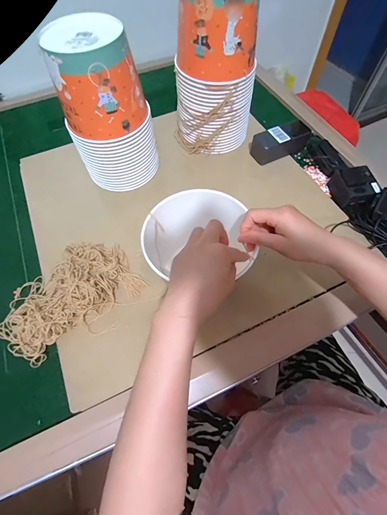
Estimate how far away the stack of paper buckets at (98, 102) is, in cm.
50.7
